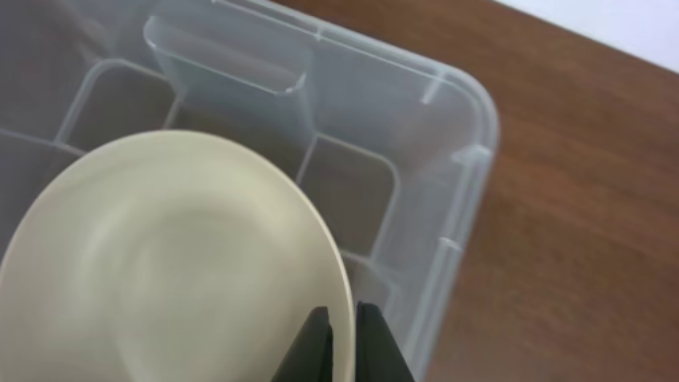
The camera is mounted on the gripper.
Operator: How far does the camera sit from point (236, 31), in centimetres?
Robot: About 22.5 centimetres from the camera.
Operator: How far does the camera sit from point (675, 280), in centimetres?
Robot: About 32.2 centimetres from the camera.
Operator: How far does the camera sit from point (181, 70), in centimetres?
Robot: About 25.8 centimetres from the camera.
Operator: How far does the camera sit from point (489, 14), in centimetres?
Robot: About 34.6 centimetres from the camera.
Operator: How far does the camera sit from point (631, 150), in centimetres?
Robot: About 33.5 centimetres from the camera.
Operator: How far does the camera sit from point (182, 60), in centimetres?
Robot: About 24.1 centimetres from the camera.
